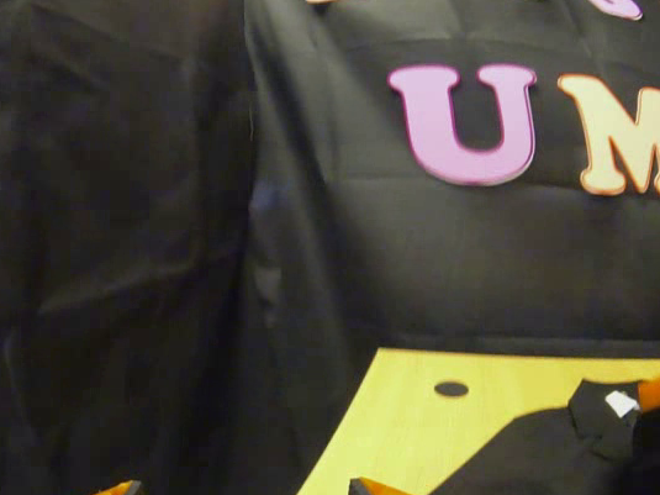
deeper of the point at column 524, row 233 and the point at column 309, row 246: The point at column 309, row 246.
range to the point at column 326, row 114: 863 mm.
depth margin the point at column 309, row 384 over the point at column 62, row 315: 616 mm.
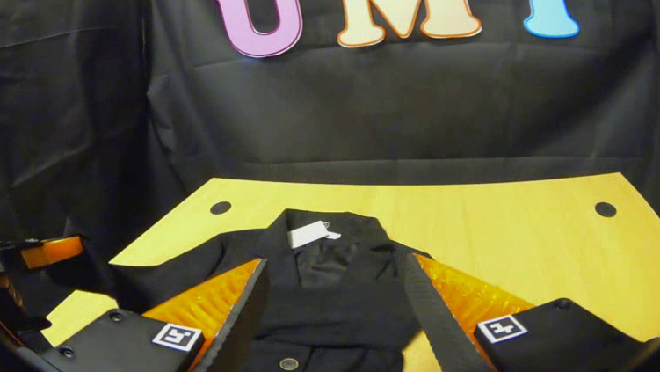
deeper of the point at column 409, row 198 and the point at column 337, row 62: The point at column 337, row 62.
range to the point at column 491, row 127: 642 mm.
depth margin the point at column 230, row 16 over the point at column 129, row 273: 265 mm.
